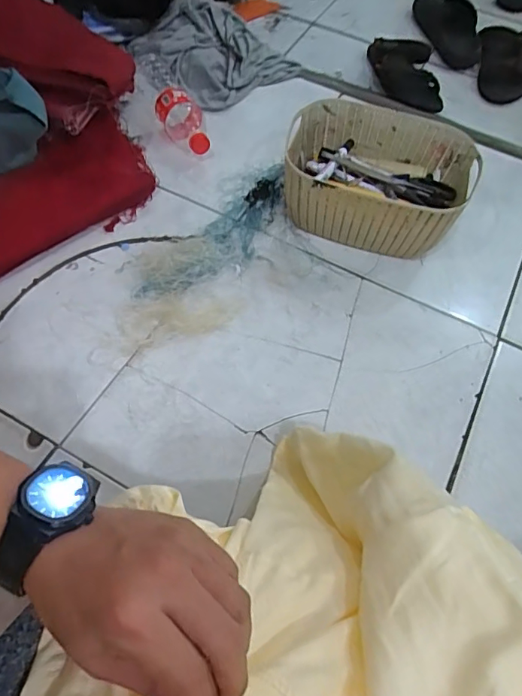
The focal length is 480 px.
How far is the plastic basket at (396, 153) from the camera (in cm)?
69.7
